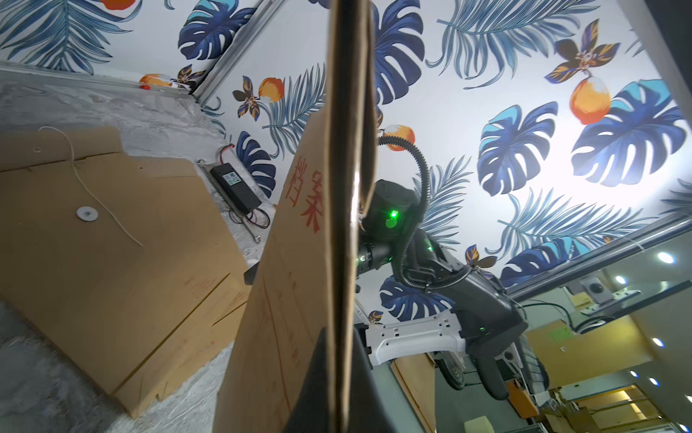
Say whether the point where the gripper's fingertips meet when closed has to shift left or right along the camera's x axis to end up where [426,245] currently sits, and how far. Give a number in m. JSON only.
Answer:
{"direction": "right", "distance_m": 0.128}

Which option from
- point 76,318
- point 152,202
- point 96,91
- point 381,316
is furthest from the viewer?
point 381,316

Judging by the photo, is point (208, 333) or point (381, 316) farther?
point (381, 316)

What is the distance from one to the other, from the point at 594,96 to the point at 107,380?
3.314 ft

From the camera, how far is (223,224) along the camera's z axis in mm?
569

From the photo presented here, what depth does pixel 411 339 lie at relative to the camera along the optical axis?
50.0 cm

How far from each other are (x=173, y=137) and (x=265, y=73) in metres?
0.320

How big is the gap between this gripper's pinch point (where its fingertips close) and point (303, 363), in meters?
0.018

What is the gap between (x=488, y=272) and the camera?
0.721 meters

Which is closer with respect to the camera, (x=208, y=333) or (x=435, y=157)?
(x=208, y=333)

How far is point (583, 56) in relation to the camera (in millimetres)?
544

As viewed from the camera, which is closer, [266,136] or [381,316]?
[266,136]

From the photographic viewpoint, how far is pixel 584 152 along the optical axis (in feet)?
1.929

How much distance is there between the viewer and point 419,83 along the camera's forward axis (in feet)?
2.105

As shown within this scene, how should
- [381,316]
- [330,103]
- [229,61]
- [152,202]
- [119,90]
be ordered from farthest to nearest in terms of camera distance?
[381,316], [229,61], [119,90], [152,202], [330,103]

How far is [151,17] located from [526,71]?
0.845 meters

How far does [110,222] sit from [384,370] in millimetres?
807

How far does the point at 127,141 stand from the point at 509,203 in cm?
91.5

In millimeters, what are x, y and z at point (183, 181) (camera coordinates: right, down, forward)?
(-352, -50, 544)

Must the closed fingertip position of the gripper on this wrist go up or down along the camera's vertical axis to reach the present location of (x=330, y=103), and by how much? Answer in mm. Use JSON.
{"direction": "up", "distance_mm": 77}

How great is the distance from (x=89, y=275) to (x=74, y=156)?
19.4 centimetres

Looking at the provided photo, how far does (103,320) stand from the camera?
0.324 meters

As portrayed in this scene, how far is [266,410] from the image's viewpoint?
119 mm

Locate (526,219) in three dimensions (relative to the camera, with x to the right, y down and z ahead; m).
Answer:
(0.504, 0.036, 0.657)

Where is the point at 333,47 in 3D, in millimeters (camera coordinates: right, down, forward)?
(-2, -40, 66)

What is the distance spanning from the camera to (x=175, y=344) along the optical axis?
0.374 metres

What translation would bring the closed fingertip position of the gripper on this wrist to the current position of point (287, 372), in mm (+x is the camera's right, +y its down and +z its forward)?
(-24, 19, 12)
